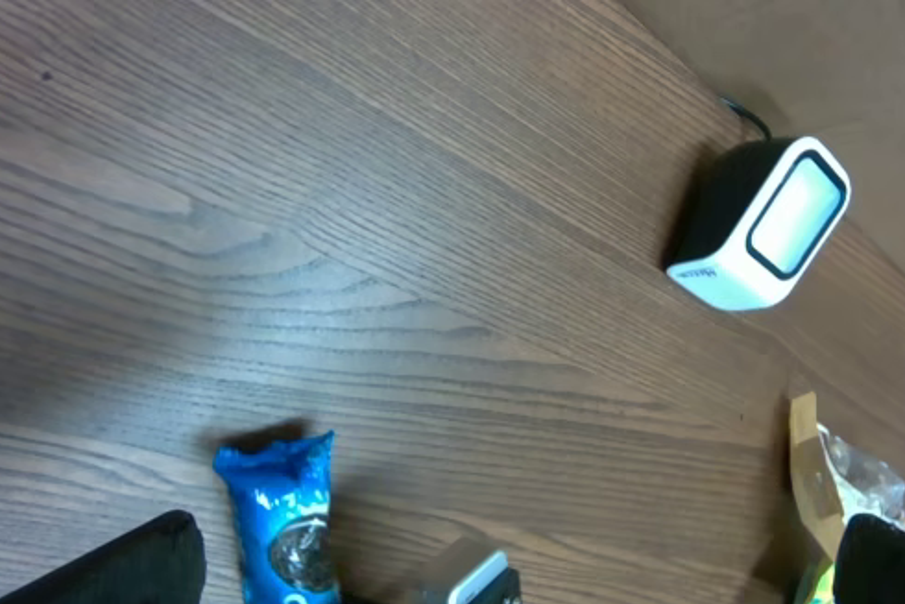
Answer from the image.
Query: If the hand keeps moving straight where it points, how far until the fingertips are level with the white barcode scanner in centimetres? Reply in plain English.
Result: 35.1 centimetres forward.
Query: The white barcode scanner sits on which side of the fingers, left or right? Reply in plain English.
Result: The white barcode scanner? right.
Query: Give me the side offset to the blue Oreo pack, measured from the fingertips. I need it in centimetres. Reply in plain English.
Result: 11.3 centimetres to the left to line up with the blue Oreo pack.
